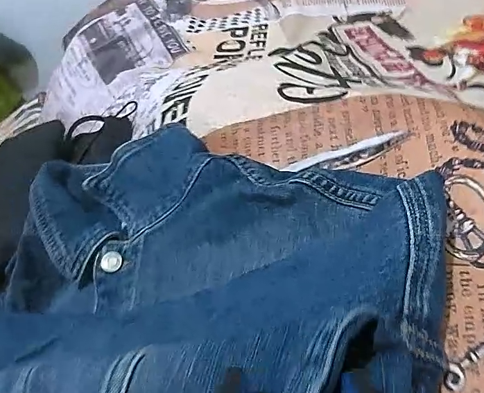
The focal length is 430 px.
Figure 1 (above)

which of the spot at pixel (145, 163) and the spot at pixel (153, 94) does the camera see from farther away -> The spot at pixel (153, 94).
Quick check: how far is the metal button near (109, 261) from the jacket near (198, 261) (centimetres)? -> 8.8 cm.
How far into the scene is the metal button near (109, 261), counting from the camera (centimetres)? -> 32.6 cm.
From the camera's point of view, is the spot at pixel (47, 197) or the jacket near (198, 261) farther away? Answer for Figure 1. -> The spot at pixel (47, 197).
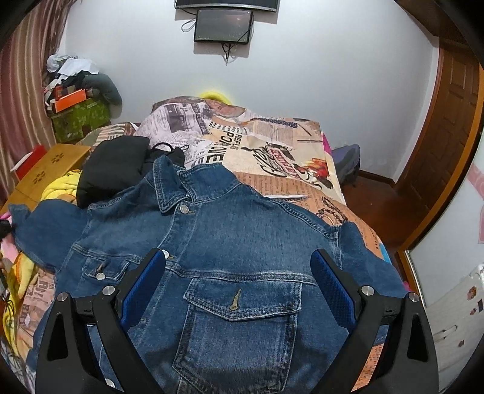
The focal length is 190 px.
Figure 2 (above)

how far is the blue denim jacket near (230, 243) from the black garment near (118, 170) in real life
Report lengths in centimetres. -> 29.4 cm.
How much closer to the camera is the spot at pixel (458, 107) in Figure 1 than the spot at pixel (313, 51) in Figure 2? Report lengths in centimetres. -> 70.2 cm.
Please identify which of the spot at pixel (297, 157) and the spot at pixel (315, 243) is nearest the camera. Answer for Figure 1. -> The spot at pixel (315, 243).
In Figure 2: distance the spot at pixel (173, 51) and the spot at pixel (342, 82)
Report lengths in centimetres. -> 138.9 cm.
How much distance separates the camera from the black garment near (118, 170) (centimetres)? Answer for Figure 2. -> 34.9 cm.
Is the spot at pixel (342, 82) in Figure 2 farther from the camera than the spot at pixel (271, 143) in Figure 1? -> Yes.
